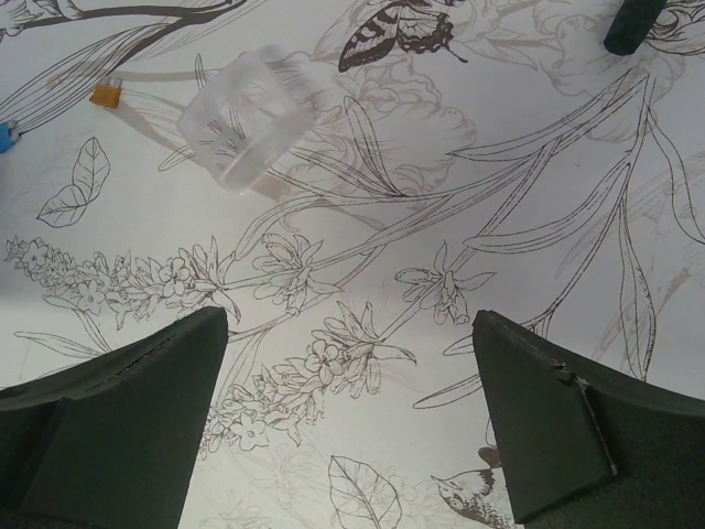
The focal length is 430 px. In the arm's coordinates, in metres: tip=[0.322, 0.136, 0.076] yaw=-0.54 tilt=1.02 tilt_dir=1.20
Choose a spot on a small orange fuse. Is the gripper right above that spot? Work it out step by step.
Small orange fuse: pixel (106, 94)
Spot straight below the gripper: (381, 319)
Offset right in the image ≈ -0.173 m
Offset up in the image ≈ 0.140 m
Image right, in the arm's axes = (cos(yaw), sin(yaw)) = (cos(-0.54), sin(-0.54)) = (0.858, -0.514)
Image up, in the arm's axes = (-sin(yaw), cos(yaw)) = (0.514, 0.858)
Move = offset right × image right + offset up × image up = -0.173 × (0.858, -0.514) + 0.140 × (0.514, 0.858) = (-0.076, 0.209) m
New position = tip + move = (0.322, 0.136) + (-0.076, 0.209) = (0.246, 0.345) m
Length of the move = √((-0.076)² + 0.209²) = 0.222 m
Lined up (within 0.02 m)? 0.222 ≥ 0.02, so no
